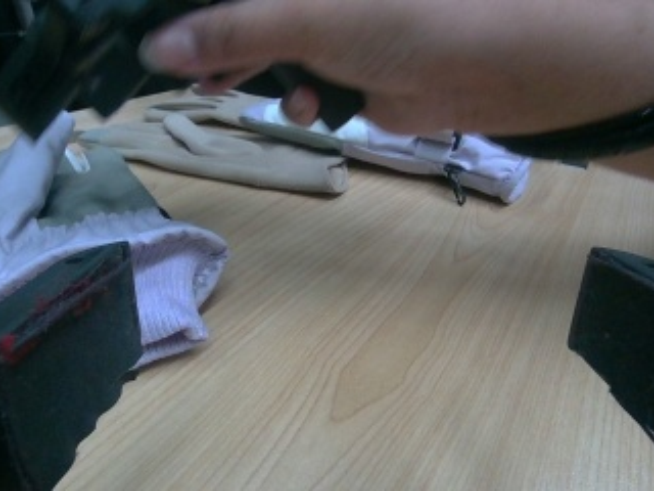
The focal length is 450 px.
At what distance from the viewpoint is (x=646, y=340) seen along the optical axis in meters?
0.07

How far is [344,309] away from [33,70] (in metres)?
0.16

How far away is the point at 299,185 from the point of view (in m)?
0.32

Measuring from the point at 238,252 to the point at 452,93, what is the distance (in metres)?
0.14

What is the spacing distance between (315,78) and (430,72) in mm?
48

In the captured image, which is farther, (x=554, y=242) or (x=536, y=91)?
(x=554, y=242)

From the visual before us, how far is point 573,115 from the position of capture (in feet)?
0.56

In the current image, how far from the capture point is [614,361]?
0.258ft

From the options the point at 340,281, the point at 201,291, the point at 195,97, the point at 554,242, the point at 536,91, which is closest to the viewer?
the point at 536,91

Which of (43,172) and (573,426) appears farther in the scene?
(43,172)

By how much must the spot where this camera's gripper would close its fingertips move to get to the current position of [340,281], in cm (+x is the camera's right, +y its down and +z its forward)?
(0.1, 1.1, 11.7)

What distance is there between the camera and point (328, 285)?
0.744ft

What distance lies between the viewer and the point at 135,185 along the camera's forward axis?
26.2 centimetres

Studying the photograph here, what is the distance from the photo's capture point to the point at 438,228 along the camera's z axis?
0.28 meters

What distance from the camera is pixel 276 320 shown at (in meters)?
0.20

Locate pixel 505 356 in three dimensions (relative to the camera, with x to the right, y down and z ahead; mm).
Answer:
(75, 47, 187)

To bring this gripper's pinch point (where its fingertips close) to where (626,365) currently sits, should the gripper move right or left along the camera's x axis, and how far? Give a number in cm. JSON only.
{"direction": "right", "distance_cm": 4.5}

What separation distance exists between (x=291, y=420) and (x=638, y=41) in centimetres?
17.8

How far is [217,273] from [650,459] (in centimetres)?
17.5

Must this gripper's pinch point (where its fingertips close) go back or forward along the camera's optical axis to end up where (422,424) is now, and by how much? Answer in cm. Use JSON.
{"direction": "forward", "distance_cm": 4.3}

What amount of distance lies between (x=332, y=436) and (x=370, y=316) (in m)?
0.07

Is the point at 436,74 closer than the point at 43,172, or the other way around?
the point at 436,74

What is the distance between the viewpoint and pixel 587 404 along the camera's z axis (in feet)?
0.55

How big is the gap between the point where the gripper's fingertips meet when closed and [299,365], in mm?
79

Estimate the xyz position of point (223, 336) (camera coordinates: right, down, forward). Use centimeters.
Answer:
(-4.5, 4.0, 19.2)

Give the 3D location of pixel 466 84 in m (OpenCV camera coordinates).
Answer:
(0.053, -0.061, 0.169)

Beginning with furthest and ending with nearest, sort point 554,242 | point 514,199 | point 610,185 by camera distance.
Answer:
point 610,185, point 514,199, point 554,242
